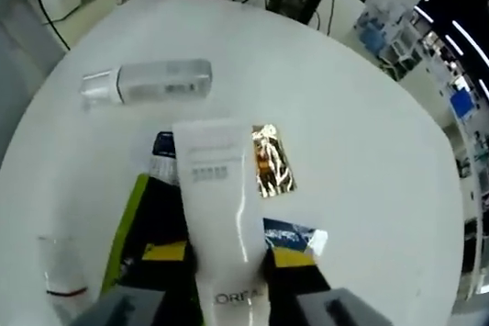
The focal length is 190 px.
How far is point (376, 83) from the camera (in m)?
0.283
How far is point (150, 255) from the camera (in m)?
0.087
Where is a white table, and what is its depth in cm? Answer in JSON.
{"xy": [372, 126], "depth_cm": 22.0}
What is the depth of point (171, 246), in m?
0.098
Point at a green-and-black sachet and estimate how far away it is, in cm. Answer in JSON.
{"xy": [144, 219], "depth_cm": 12.2}
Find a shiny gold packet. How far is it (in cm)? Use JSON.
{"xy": [269, 157], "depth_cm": 16.2}
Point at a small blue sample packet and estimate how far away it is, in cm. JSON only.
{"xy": [294, 235], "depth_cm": 13.8}
